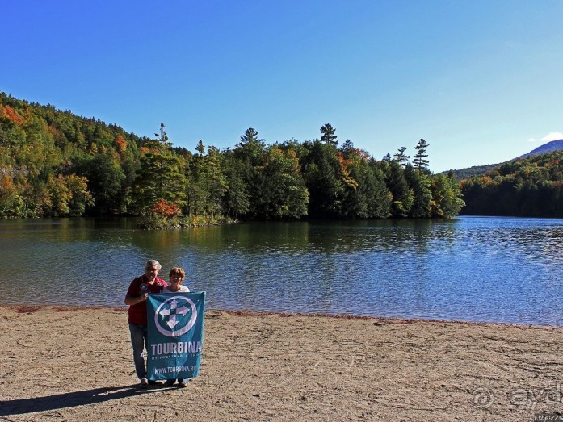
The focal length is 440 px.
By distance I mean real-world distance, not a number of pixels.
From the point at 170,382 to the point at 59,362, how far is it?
8.57ft

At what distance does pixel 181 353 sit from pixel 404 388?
323cm

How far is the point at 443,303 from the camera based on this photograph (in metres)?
14.8

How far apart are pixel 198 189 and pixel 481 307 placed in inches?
2120

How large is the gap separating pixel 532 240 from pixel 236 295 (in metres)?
35.3

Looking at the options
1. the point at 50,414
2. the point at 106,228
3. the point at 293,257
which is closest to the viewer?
the point at 50,414

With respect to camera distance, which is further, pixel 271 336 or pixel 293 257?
pixel 293 257

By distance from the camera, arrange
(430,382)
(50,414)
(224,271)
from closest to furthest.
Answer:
(50,414)
(430,382)
(224,271)

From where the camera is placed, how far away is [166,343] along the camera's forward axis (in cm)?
625

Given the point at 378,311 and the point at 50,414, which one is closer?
the point at 50,414

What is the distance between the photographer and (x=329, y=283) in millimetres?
18544

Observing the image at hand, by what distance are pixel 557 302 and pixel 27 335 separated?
51.9 feet

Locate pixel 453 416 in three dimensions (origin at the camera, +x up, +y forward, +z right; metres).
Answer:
(-2.51, 5.33, 2.10)

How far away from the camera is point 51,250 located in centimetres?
3048

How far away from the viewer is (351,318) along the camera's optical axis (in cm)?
1187

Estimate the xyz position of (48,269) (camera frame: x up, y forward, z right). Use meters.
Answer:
(-2.90, 22.38, -11.63)

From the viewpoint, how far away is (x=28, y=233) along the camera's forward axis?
150 feet

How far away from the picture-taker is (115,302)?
15043 mm

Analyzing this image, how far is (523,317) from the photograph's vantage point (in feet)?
42.3

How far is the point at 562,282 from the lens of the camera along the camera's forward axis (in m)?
18.9

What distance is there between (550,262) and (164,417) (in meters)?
26.3

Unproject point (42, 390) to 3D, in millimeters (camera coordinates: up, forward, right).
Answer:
(-2562, 6381, -3396)

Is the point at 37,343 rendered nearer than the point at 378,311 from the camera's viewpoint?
Yes
